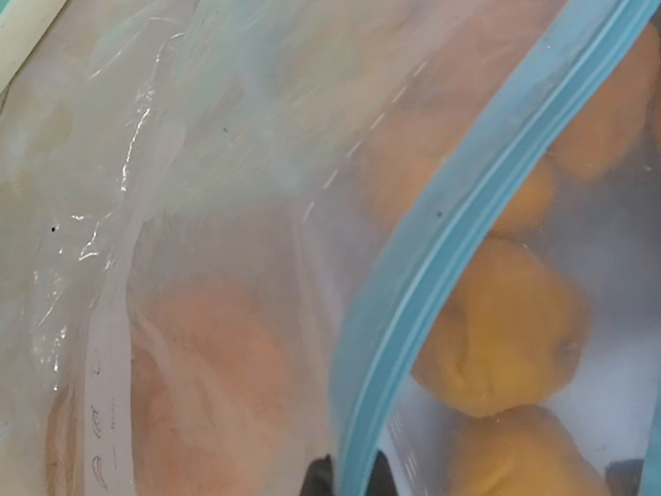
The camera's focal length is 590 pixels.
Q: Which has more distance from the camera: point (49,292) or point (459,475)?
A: The farther one is point (49,292).
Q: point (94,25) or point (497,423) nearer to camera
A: Looks like point (497,423).
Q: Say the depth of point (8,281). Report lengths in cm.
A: 33.3 centimeters from the camera.
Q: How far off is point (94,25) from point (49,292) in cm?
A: I get 15.1 centimeters.
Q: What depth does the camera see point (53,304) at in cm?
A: I'd say 32.6 centimeters.
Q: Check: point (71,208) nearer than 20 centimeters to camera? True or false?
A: false
